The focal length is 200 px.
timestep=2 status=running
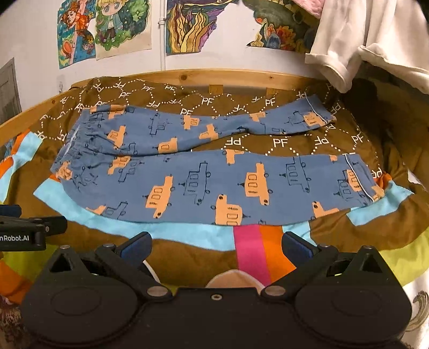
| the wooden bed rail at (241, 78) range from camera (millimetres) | 571 |
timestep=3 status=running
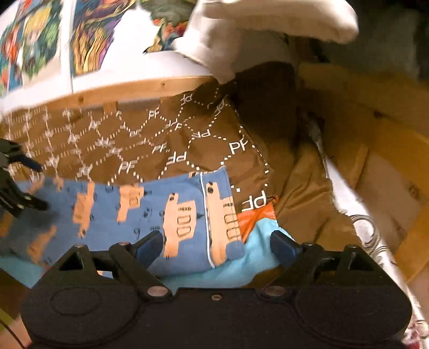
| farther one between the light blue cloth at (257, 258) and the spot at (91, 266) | light blue cloth at (257, 258) |
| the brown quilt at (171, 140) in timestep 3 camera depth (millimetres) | 349 |
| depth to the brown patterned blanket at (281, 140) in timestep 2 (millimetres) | 411 |
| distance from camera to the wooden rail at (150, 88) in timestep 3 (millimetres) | 489 |
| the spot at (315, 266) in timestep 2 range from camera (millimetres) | 70 |
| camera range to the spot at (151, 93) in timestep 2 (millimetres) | 522 |
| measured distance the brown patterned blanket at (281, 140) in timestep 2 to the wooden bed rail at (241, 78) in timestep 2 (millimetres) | 297 |
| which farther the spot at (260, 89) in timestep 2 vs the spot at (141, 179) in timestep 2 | spot at (260, 89) in timestep 2 |
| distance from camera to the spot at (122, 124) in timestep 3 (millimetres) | 480 |
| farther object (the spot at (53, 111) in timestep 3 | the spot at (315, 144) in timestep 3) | spot at (53, 111) in timestep 3 |
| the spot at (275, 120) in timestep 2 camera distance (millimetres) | 472 |
